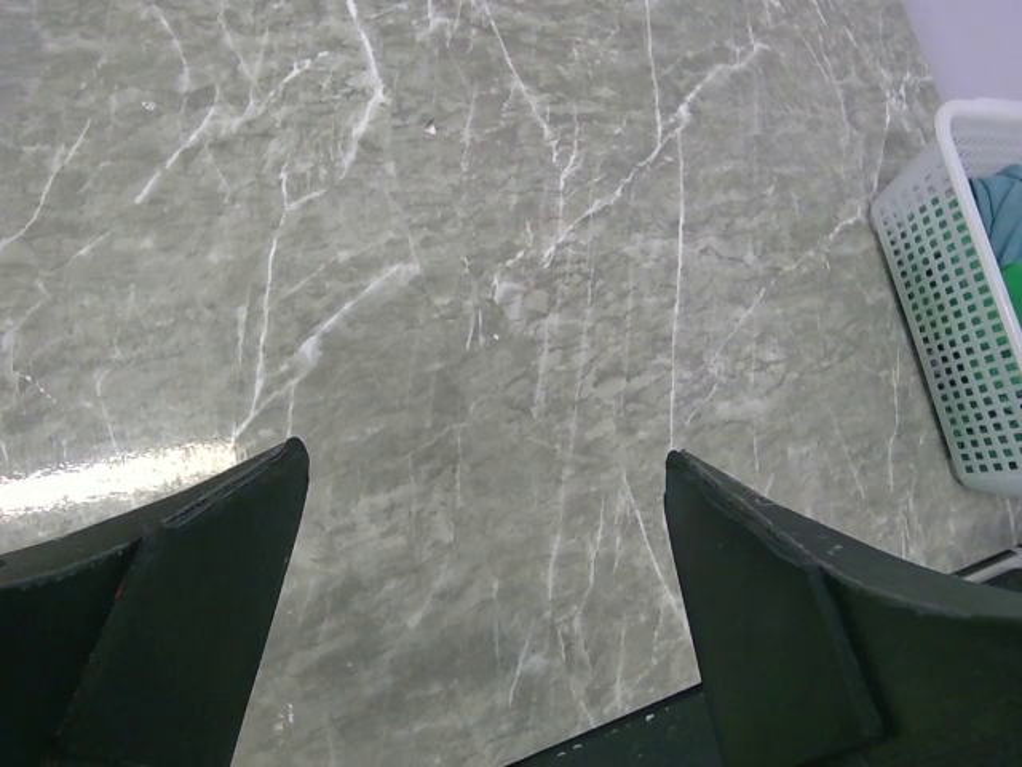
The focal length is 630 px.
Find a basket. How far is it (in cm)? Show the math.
Pixel: (963, 323)
Endpoints: (946, 104), (946, 440)
Apparent size = 440 - 104 = 336 px
Real size ≈ 27.9 cm
Depth = focal length × real size / apparent size = 630 × 27.9 / 336 = 52.3 cm
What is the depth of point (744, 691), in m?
0.099
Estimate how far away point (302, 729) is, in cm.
32.7
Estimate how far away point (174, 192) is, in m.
0.372
